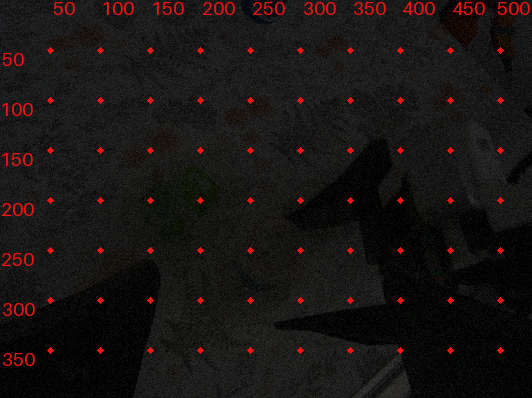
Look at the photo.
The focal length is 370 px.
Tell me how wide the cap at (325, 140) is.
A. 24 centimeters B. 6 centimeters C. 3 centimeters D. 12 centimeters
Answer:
C
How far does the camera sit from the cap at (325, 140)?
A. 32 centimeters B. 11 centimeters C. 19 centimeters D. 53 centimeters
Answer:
D
